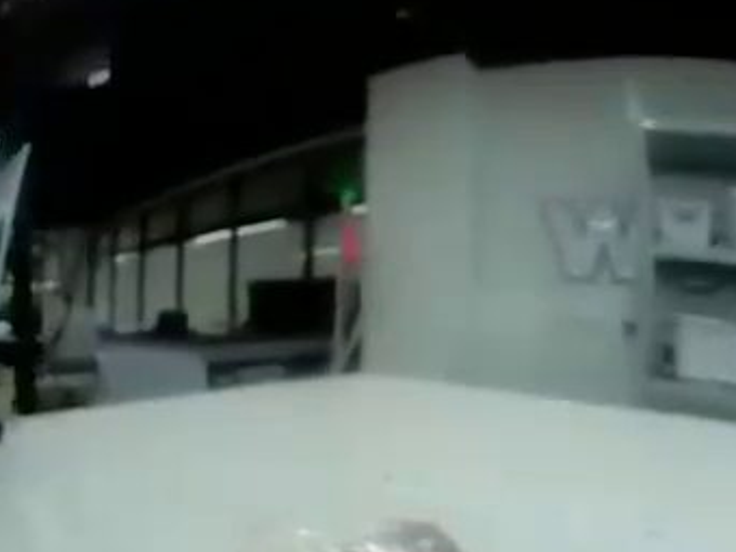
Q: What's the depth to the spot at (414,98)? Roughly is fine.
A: ~314 centimeters.
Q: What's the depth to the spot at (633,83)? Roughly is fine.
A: ~233 centimeters.
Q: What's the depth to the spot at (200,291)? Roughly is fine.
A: ~450 centimeters.
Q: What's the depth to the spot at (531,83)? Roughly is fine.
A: ~268 centimeters.
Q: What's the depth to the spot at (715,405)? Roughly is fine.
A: ~155 centimeters.
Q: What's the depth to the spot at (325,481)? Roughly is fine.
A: ~37 centimeters.
